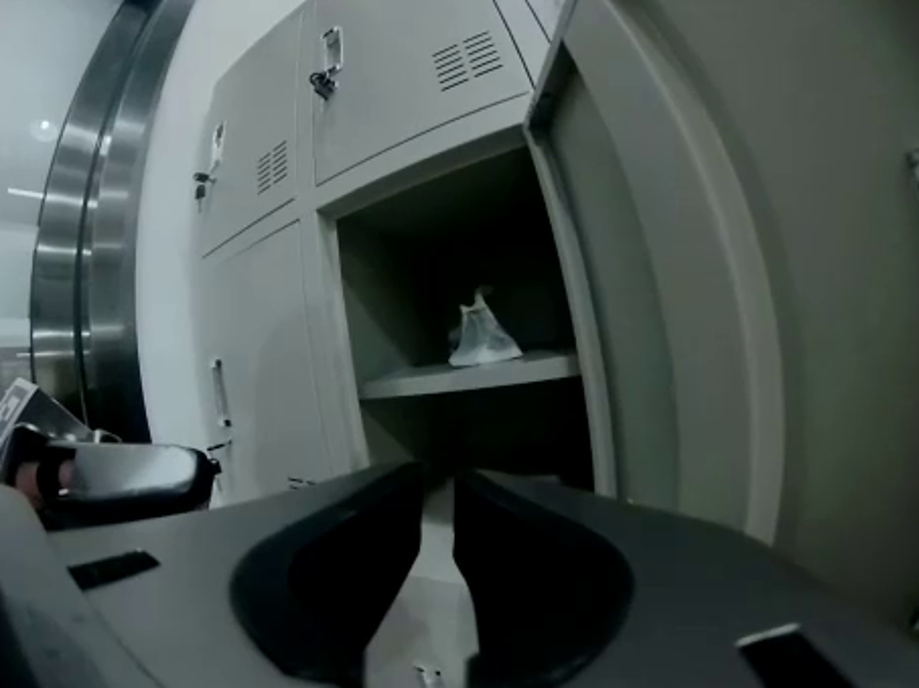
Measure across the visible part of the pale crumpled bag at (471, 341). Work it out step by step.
Physical size ~ 7.5 cm
Endpoints: (452, 355), (499, 323)
Size in pixels = sqrt((499 - 452)**2 + (355 - 323)**2) = 57 px
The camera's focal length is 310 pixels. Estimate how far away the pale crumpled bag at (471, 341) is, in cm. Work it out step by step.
Depth = focal length * physical size / size in pixels = 310 * 7.5 / 57 = 40.8 cm
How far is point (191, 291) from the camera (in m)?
0.470
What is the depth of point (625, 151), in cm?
12.9
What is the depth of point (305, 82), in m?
0.362
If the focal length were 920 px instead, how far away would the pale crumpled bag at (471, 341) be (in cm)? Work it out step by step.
Depth = focal length * physical size / size in pixels = 920 * 7.5 / 57 = 121.1 cm
